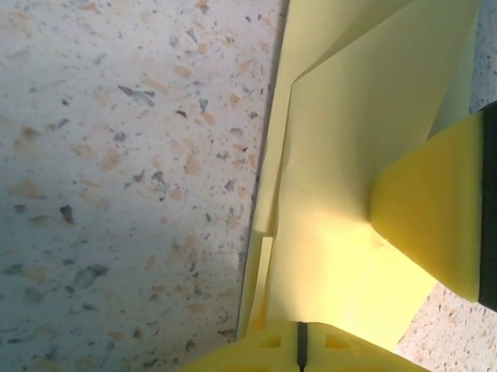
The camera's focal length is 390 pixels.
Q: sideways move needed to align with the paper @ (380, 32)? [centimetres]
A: 2.2 centimetres right
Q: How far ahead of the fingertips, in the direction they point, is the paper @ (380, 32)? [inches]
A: 2.4 inches
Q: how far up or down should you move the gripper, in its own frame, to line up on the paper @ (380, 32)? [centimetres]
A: 6.5 centimetres up
